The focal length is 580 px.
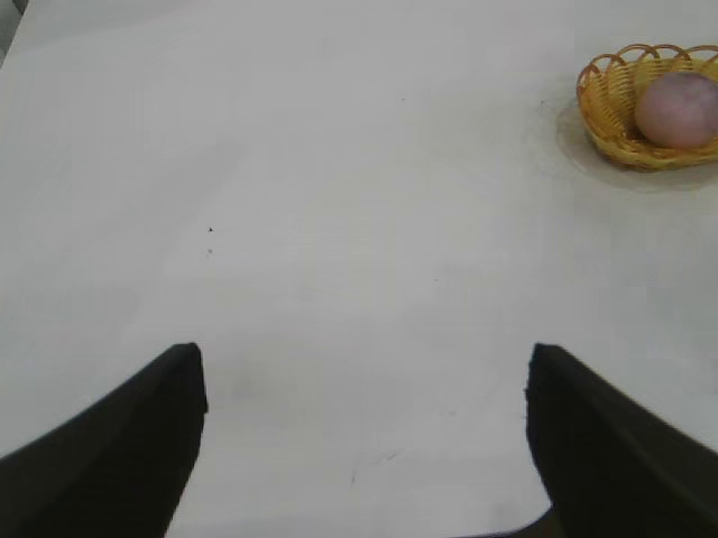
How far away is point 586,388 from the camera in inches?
4.04

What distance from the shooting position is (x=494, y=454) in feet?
1.130

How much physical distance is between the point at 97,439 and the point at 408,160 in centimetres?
41.8

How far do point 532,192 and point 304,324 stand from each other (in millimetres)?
207

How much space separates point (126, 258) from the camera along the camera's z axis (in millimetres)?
432

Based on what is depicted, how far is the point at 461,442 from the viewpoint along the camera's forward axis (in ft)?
1.144

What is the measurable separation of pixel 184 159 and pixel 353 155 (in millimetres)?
142

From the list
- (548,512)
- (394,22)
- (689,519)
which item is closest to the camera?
(689,519)

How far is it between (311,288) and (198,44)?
1.027 ft

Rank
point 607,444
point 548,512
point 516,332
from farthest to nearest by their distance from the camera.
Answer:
point 516,332, point 548,512, point 607,444

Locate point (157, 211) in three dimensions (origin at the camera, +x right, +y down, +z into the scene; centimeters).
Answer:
(-16.4, -3.4, 45.8)

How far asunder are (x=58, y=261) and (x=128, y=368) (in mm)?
111

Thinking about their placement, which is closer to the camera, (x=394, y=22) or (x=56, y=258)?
(x=56, y=258)

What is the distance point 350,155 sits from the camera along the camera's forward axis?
485 millimetres

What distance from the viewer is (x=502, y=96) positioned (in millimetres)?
521

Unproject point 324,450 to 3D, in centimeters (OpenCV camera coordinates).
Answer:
(-2.5, 11.8, 34.9)

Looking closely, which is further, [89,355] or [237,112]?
[237,112]

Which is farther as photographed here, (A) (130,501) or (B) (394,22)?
(B) (394,22)

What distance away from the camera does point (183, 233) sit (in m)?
0.444

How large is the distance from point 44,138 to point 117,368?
243mm

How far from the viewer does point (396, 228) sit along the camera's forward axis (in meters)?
0.440

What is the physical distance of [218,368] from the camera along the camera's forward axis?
38.0cm

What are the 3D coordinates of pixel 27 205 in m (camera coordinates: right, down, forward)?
(-0.269, -0.038, 0.464)
